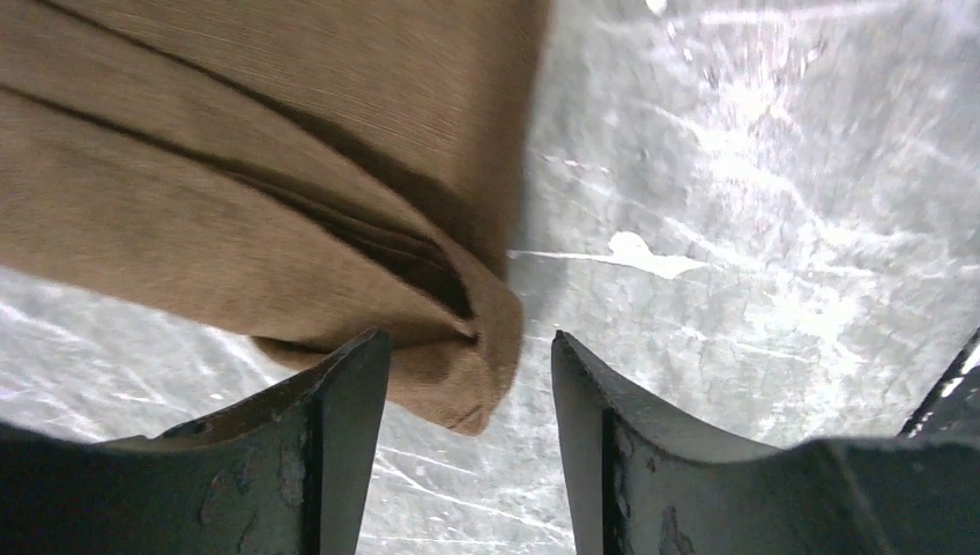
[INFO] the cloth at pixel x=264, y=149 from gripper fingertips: 9.5 cm
